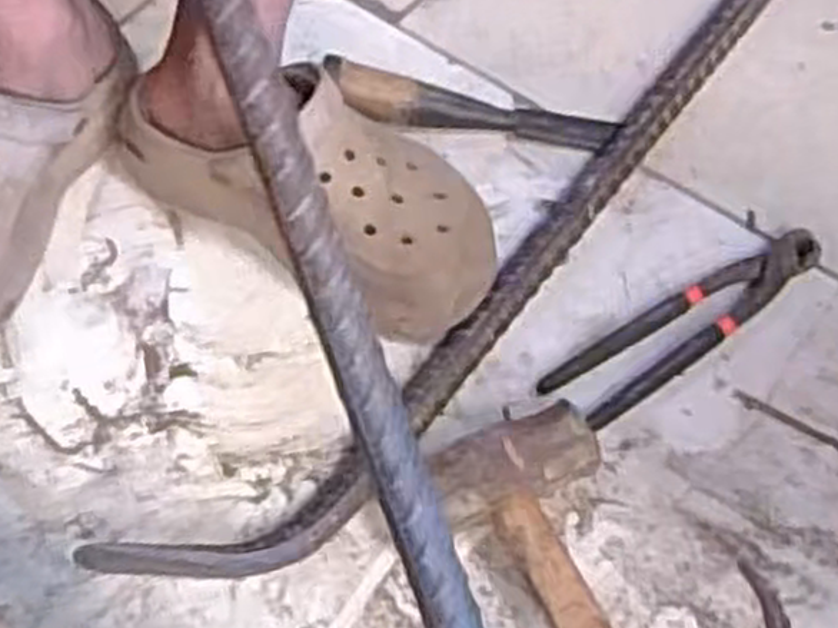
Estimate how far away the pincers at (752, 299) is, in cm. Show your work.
Endpoints: (586, 415), (820, 251)
Physical size ≈ 18.7 cm
Size in pixels = √((820 - 586)² + (415 - 251)²) = 286 px
Focal length ≈ 1140 px
Depth = focal length · physical size / size in pixels = 1140 · 18.7 / 286 = 74.5 cm
